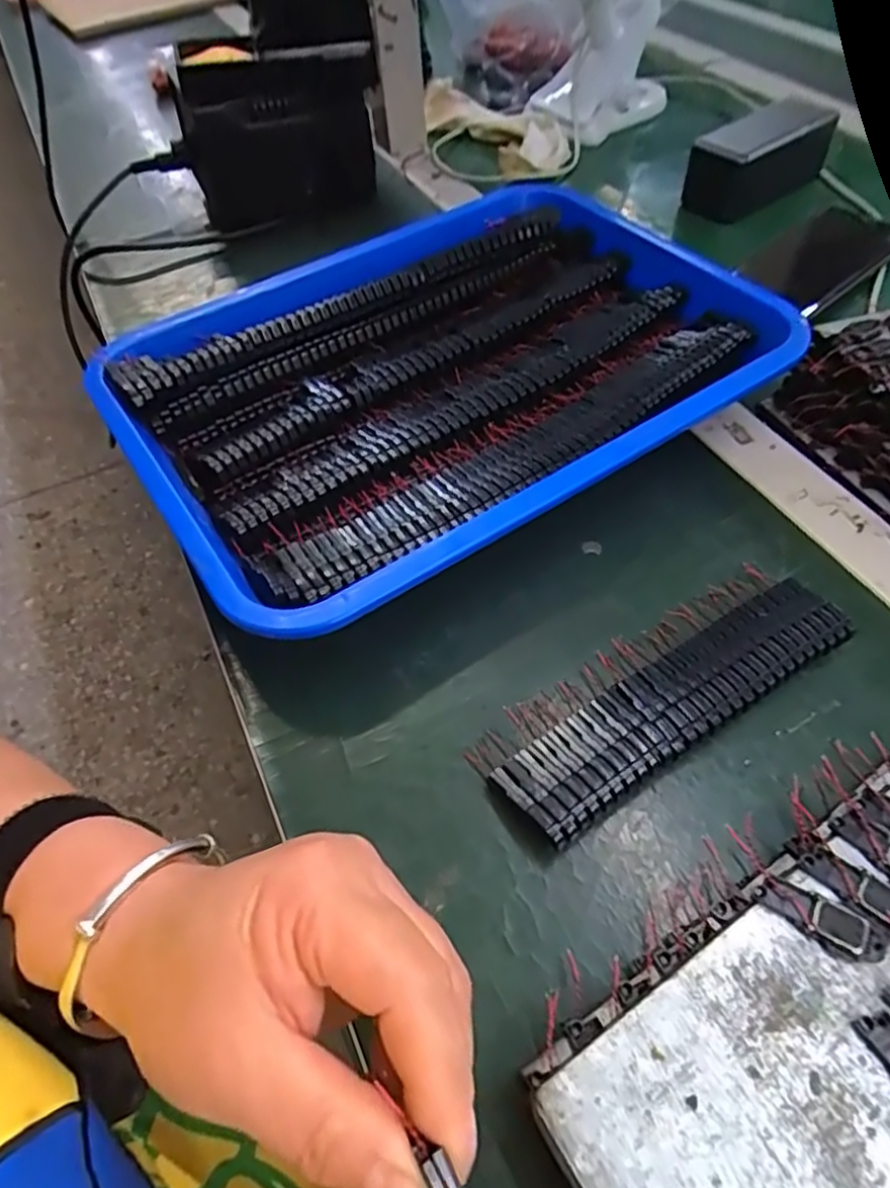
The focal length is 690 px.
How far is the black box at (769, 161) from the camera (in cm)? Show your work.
Edges: (681, 196), (838, 117)
True span ≈ 14.4 cm
Span in the image = √((838 − 681)² + (196 − 117)²) = 176 px
Distance = focal length × true span / span in the image = 690 × 14.4 / 176 = 56.5 cm
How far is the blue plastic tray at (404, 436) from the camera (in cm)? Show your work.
Edges: (212, 603), (770, 291)
True span ≈ 38.0 cm
Span in the image = √((770 − 212)² + (603 − 291)²) = 639 px
Distance = focal length × true span / span in the image = 690 × 38.0 / 639 = 41.0 cm
